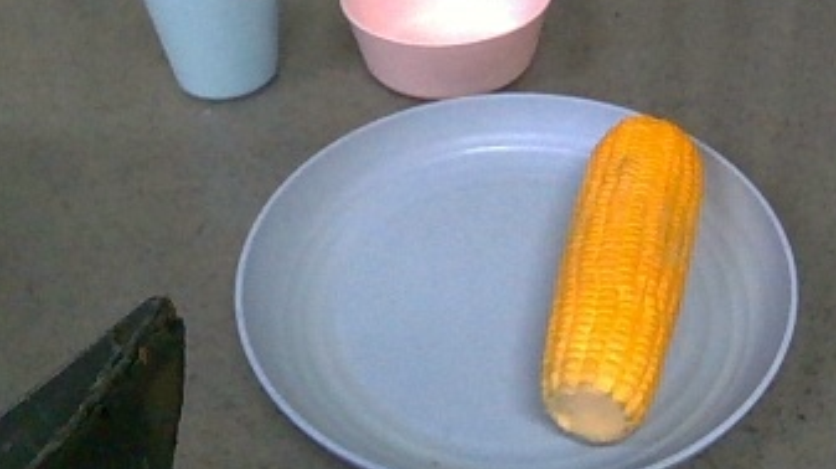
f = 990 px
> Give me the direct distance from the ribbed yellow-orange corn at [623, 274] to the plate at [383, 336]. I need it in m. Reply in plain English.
Going straight from the ribbed yellow-orange corn to the plate covers 0.104 metres.
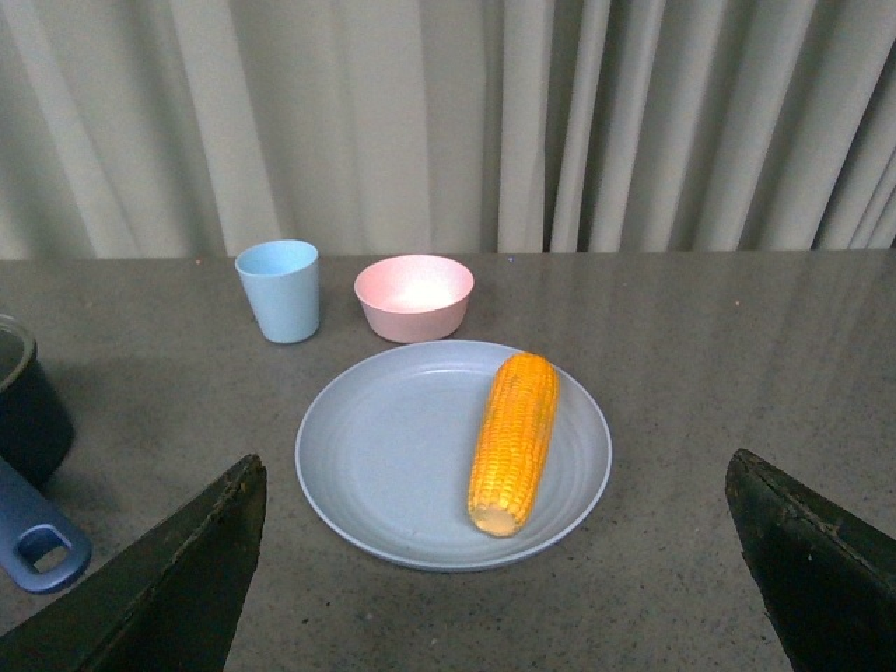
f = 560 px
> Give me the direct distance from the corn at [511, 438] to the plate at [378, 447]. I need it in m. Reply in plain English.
Going straight from the corn to the plate covers 0.111 metres.
